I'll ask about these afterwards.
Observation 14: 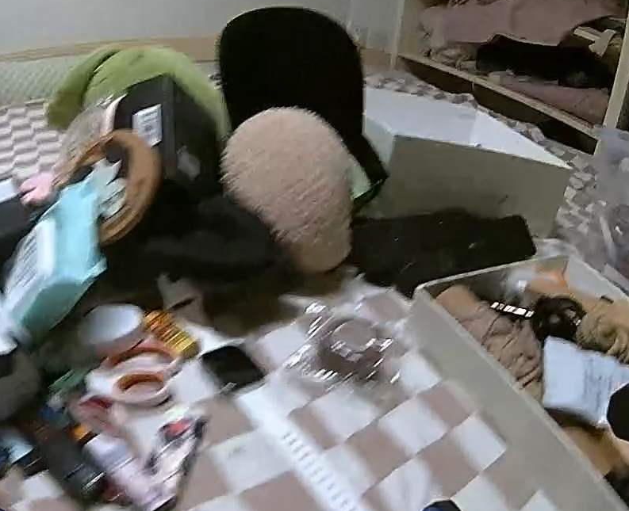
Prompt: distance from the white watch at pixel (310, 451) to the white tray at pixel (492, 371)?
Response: Roughly 14.5 cm.

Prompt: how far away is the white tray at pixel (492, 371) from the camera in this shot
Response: Roughly 32.8 cm.

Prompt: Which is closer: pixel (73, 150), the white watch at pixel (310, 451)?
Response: The white watch at pixel (310, 451).

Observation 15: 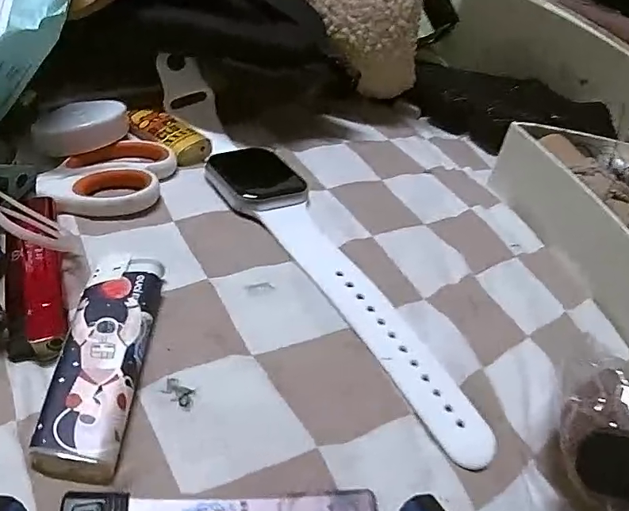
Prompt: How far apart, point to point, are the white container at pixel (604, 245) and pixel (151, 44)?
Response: Roughly 25.4 cm.

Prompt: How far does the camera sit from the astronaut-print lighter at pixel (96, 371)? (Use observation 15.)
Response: Roughly 12.3 cm.

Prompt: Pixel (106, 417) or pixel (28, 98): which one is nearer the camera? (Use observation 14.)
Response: Pixel (106, 417).

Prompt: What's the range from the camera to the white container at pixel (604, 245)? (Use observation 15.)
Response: Roughly 23.0 cm.

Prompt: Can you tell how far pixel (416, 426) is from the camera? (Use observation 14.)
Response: Roughly 31.6 cm.

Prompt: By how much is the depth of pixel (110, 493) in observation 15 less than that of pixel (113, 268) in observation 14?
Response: 25.3 cm.

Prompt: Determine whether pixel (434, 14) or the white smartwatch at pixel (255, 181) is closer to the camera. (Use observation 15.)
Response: The white smartwatch at pixel (255, 181).

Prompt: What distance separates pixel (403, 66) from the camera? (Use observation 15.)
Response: Roughly 30.9 cm.

